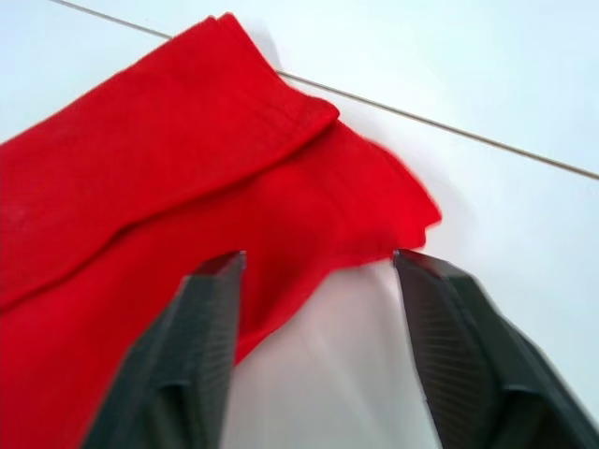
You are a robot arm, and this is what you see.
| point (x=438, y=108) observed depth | 14 centimeters |
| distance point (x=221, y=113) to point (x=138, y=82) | 4 centimeters |
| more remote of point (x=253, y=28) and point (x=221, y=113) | point (x=253, y=28) |
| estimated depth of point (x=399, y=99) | 15 centimeters |
